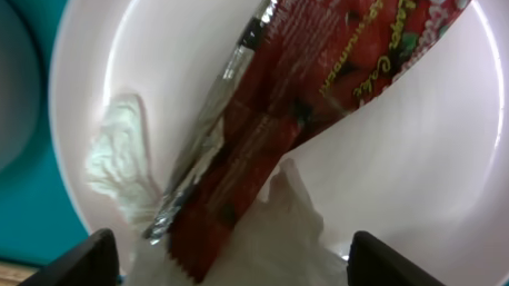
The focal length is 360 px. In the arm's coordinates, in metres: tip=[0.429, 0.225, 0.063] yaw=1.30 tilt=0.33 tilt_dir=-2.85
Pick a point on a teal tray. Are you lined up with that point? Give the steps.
Teal tray: at (13, 223)
Spot straight below the gripper: (233, 244)
Error right in the image ≈ -0.125 m
Error up in the image ≈ -0.033 m (measured in the arm's xy plane; from this camera angle, the point appears above the landing spot)
Image right, in the arm's axes = (cos(yaw), sin(yaw)) = (cos(1.30), sin(1.30)) = (0.267, 0.964)
Image up, in the arm's axes = (-sin(yaw), cos(yaw)) = (-0.964, 0.267)
Move = error right × image right + error up × image up = -0.125 × (0.267, 0.964) + (-0.033) × (-0.964, 0.267) = (-0.002, -0.129) m
Goal = tip + move = (0.429, 0.225) + (-0.002, -0.129) = (0.427, 0.096) m
Length of the move = √((-0.002)² + (-0.129)²) = 0.129 m
Lined up (within 0.02 m)? 0.129 ≥ 0.02, so no
